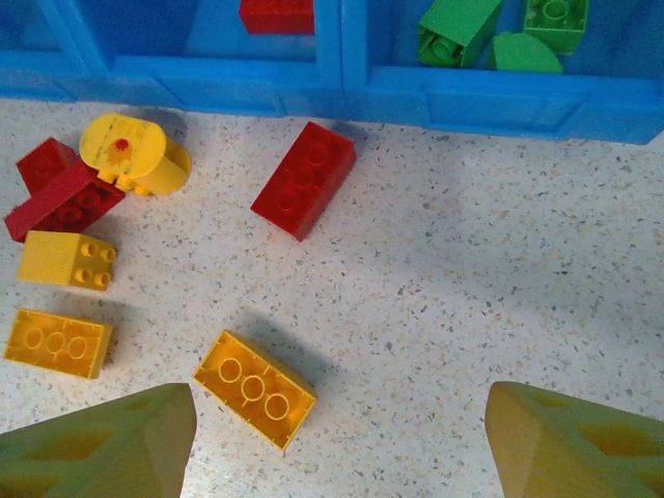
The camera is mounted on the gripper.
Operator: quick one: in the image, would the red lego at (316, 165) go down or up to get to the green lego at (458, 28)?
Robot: Up
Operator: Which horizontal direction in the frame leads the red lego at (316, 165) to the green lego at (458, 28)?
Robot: Right
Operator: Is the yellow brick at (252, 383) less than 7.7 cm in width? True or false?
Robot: True
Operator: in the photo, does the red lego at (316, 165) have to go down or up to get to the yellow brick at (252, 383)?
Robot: Down
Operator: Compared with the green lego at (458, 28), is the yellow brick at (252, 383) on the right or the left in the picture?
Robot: Left
